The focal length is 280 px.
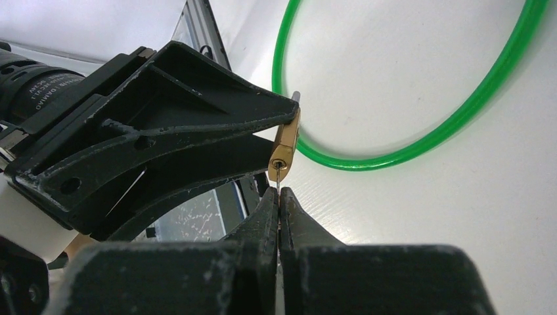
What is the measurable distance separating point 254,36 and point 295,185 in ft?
0.830

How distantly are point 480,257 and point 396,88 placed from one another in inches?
6.16

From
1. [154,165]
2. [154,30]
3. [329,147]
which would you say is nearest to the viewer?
[154,165]

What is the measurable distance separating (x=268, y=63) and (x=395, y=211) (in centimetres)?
27.6

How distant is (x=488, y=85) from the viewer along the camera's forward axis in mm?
202

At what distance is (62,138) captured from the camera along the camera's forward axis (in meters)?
0.113

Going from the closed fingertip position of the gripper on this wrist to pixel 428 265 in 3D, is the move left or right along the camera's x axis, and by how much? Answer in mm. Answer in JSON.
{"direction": "right", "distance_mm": 18}

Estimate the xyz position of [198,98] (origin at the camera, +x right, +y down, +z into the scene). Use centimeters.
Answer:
(-4.3, -3.1, 14.8)

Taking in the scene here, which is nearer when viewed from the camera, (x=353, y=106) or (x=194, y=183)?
(x=194, y=183)

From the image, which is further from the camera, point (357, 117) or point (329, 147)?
point (329, 147)

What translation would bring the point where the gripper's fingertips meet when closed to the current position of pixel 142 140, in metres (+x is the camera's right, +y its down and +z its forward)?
(-0.062, -0.026, -0.022)

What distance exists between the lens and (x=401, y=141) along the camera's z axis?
261 millimetres

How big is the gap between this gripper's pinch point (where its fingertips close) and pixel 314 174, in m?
0.199

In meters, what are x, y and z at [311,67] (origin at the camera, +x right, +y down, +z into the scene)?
(0.037, -0.113, 0.353)

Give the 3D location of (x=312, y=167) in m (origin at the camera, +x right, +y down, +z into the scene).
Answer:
(0.039, 0.012, 0.345)

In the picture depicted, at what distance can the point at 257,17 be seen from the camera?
44.8 centimetres

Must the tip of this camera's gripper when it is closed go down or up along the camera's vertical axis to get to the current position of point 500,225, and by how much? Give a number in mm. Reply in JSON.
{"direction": "down", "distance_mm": 31}

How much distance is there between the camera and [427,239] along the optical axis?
9.42 inches

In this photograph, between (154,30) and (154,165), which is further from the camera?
(154,30)

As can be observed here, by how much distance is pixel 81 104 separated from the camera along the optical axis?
0.431 feet

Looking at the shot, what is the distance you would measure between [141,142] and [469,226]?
0.769 feet

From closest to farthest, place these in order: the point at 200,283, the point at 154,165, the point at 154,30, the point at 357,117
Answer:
the point at 200,283 → the point at 154,165 → the point at 357,117 → the point at 154,30

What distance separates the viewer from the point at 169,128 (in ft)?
0.430

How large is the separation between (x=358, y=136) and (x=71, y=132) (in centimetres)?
24.7

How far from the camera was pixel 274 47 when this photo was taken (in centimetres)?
41.1

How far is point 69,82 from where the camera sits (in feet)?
0.498

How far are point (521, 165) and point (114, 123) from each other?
0.252 m
